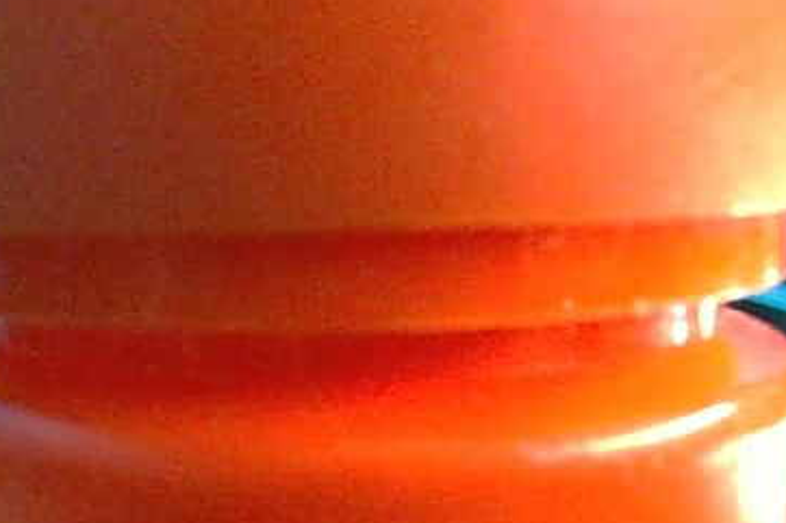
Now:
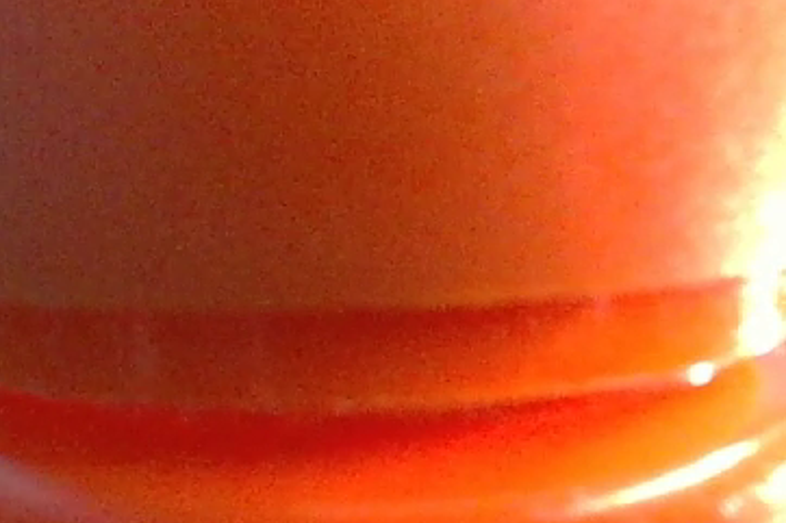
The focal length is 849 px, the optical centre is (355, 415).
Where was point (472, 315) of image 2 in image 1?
moved
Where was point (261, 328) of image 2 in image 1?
moved
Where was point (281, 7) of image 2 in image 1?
out of view
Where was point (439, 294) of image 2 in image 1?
moved
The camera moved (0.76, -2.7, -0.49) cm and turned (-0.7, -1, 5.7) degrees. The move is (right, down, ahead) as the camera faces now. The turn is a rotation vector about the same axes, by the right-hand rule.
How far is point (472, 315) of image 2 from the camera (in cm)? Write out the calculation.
Match in image 1: it moved, so can't triangulate
Depth by eye ≈ 4.5 cm
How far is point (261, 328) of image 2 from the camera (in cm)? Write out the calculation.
Match in image 1: it moved, so can't triangulate
Depth by eye ≈ 4.5 cm
